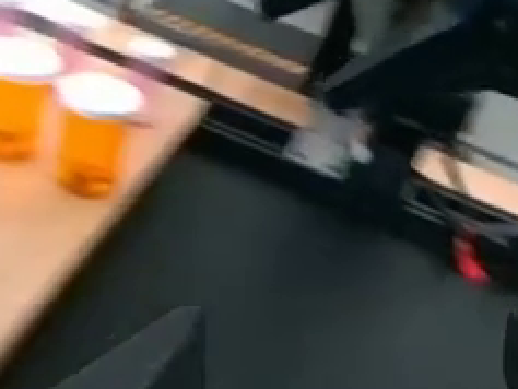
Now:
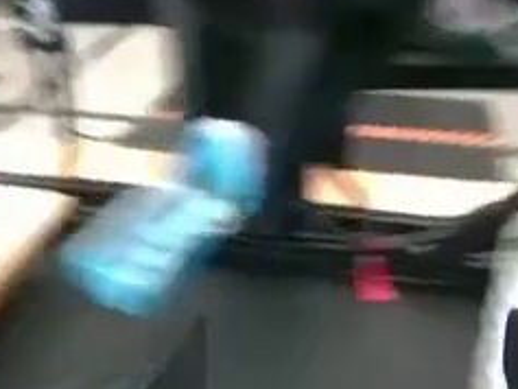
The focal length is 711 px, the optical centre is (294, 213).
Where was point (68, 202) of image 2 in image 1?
[202, 112]
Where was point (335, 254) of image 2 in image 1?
[427, 226]
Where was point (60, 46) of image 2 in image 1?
out of view
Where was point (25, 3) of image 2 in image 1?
out of view
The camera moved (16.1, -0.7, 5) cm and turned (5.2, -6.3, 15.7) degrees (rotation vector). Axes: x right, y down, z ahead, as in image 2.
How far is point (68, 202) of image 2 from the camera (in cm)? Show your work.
Match in image 1: (202, 112)
Lens distortion: small
With the camera's turn undone = (202, 112) rotated by (-5.2, 6.3, -15.7) degrees = (265, 195)
Shift in x = 265 - 68 = 197 px
Pixels from centre = 265 - 294 = -29 px
Depth = (focal length * move right - pixels from centre * move ahead) / shift = (711 * 16.1 - (-29) * 5) / 197 = (11447.1 - (-145)) / 197 = 11592.1 / 197 = 58.8 cm
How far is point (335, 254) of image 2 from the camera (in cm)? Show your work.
Match in image 1: (427, 226)
Lens distortion: small
With the camera's turn undone = (427, 226) rotated by (-5.2, 6.3, -15.7) degrees = (517, 243)
Shift in x = 517 - 335 = 182 px
Pixels from centre = 517 - 294 = 223 px
Depth = (focal length * move right - pixels from centre * move ahead) / shift = (711 * 16.1 - 223 * 5) / 182 = (11447.1 - 1115) / 182 = 10332.1 / 182 = 56.8 cm
